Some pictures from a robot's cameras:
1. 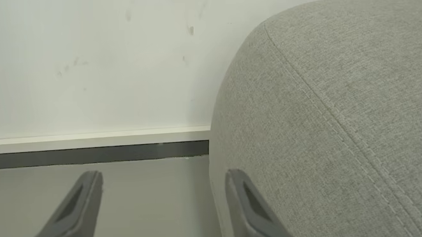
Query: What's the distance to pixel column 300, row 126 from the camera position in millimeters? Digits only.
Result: 224
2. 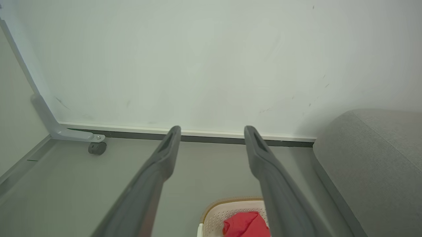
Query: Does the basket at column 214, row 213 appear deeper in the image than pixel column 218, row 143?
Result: Nope.
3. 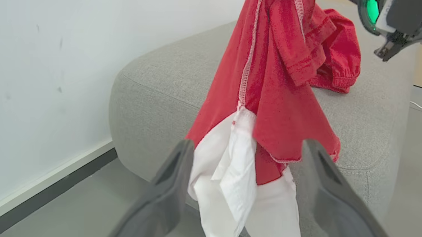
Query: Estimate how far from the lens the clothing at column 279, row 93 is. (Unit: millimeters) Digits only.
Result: 258
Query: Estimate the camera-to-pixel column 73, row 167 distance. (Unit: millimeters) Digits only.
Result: 701
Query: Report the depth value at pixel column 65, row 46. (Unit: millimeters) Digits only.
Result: 603
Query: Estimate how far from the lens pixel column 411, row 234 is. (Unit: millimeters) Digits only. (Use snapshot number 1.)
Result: 142
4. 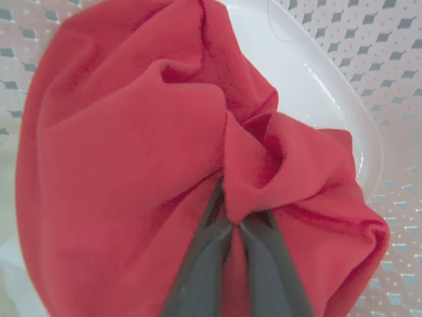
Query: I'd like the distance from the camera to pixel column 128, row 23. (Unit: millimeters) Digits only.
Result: 172
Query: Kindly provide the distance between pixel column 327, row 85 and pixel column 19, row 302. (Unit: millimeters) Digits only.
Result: 231
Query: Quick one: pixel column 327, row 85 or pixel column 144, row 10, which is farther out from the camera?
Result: pixel column 327, row 85
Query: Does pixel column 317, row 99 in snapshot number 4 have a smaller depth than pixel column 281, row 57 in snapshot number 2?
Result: Yep.
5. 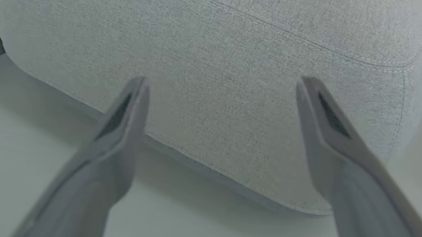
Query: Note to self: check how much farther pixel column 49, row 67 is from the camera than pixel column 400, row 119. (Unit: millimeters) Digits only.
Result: 121
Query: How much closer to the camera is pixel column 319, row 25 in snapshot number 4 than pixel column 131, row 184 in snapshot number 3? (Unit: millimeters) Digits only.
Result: 539
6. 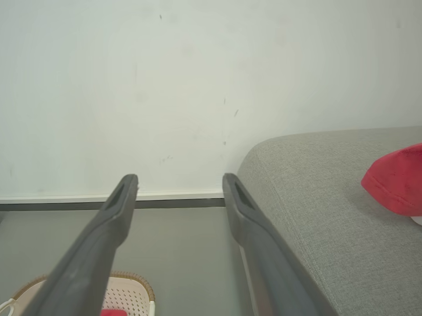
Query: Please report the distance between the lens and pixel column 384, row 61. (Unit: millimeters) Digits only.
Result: 569
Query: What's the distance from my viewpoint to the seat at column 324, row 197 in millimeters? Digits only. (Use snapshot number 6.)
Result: 315
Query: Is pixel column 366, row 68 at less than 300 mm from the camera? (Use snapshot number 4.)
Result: Yep.
